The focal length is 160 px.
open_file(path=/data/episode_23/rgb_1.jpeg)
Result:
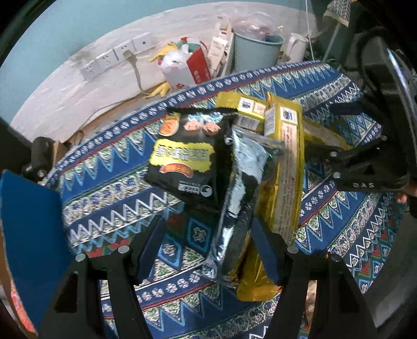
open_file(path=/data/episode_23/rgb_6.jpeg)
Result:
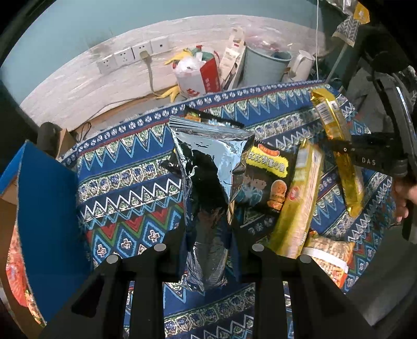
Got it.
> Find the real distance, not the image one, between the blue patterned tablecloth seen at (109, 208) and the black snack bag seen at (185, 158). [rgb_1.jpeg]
Straight line: 10.8 centimeters.
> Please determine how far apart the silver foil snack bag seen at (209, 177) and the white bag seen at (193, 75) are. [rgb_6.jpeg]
Estimated: 57.3 centimeters.
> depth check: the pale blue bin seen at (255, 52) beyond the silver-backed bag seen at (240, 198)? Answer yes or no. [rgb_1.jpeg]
yes
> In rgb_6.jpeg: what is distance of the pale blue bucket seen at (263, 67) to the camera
Maybe 58.1 centimeters.
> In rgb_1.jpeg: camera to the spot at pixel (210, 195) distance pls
Estimated at 13.9 centimeters.
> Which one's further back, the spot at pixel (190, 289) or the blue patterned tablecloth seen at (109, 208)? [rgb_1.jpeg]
the blue patterned tablecloth seen at (109, 208)
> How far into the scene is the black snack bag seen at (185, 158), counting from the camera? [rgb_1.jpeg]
The depth is 15.2 centimeters.
